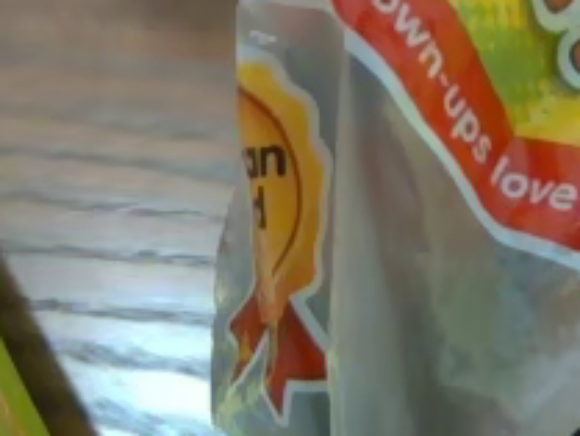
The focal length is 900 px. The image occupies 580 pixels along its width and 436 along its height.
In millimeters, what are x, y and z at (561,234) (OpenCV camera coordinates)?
(26, 2, 84)

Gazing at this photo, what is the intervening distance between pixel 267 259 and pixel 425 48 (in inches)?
1.06

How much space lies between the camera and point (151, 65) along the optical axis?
0.19 meters

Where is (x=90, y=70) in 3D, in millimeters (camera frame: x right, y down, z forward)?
(-39, -30, 186)

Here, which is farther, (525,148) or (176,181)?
(176,181)

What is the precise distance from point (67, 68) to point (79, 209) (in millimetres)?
29

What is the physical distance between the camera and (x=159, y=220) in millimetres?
194

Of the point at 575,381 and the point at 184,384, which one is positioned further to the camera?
the point at 184,384

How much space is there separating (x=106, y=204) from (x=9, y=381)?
4.0 cm

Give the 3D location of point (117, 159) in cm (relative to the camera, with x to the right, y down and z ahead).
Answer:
(-3.4, -1.2, 19.1)

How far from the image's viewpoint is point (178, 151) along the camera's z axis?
0.625ft

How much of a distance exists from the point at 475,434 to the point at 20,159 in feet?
0.44

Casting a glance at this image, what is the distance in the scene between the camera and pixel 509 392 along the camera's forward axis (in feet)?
0.27

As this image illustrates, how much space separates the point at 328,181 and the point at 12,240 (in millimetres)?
122

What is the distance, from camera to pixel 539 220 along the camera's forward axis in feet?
0.28

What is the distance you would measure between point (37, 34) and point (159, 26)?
0.93 inches

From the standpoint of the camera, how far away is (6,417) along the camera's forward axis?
0.594 feet

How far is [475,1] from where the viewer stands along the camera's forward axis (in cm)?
8.7

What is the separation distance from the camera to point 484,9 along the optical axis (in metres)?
0.09

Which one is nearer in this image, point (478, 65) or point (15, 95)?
point (478, 65)

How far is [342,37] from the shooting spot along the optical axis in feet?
0.29
